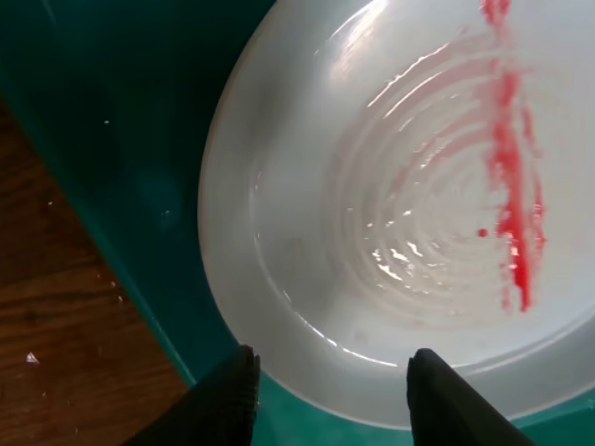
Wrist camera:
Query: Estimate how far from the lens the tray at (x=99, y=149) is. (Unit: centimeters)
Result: 12.9
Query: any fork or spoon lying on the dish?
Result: No, there's no fork or spoon on it.
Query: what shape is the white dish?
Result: round
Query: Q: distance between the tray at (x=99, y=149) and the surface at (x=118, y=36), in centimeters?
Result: 3.4
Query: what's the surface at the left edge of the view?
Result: dark brown wood
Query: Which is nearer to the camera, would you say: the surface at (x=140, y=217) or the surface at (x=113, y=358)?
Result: surface at (x=140, y=217)
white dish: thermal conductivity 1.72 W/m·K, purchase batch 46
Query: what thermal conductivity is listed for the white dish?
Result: The white dish is listed at 1.72 W/m·K.
